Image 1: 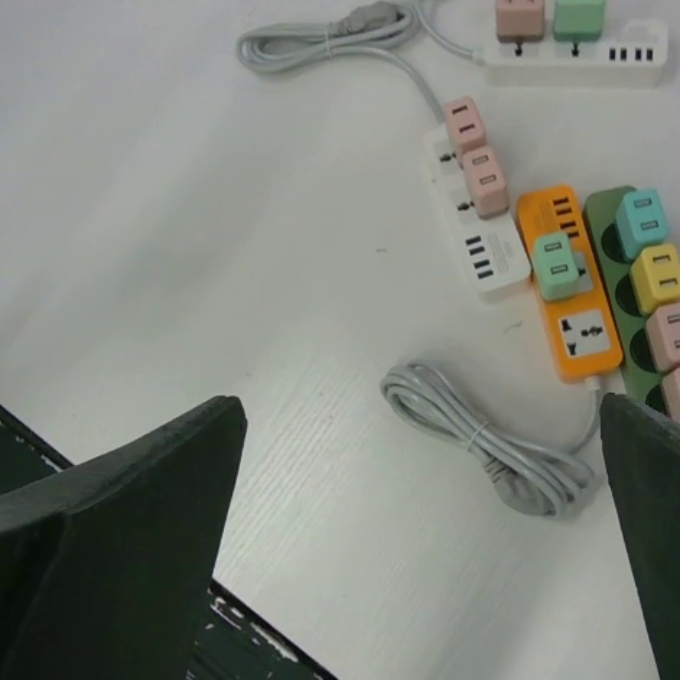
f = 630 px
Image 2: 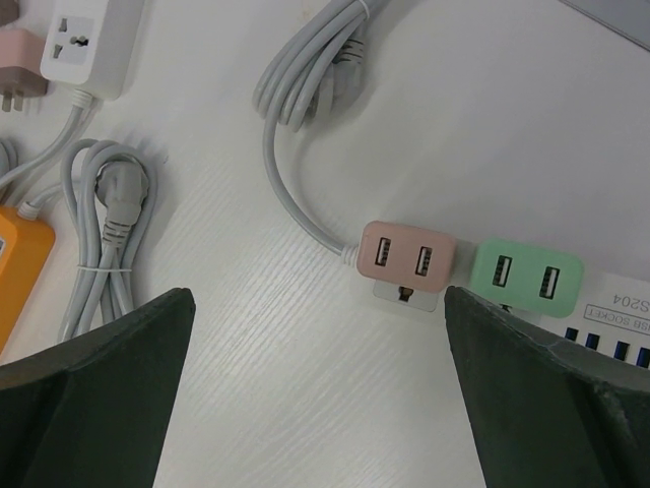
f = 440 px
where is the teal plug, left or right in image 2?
right
